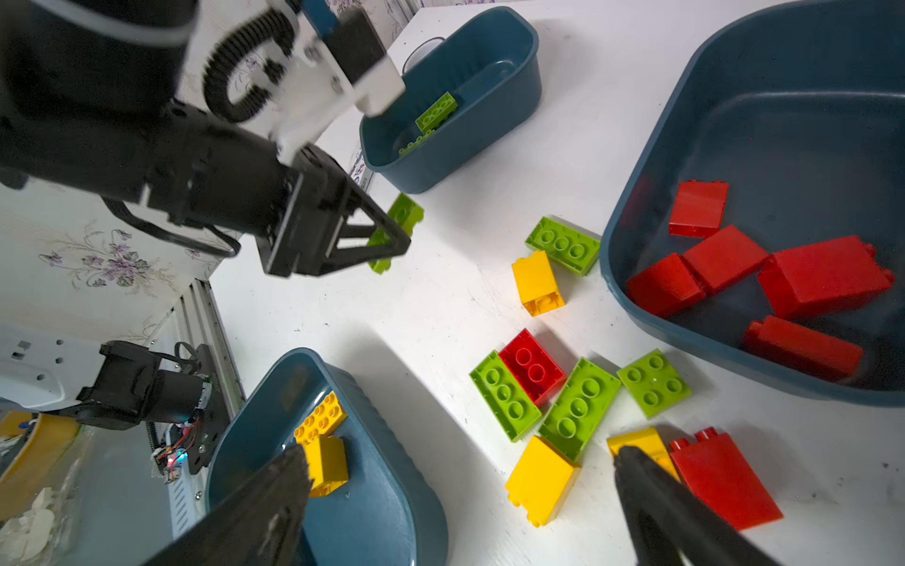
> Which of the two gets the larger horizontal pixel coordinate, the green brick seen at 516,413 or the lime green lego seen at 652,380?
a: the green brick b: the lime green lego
b
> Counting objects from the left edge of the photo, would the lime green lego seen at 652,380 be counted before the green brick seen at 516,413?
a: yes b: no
b
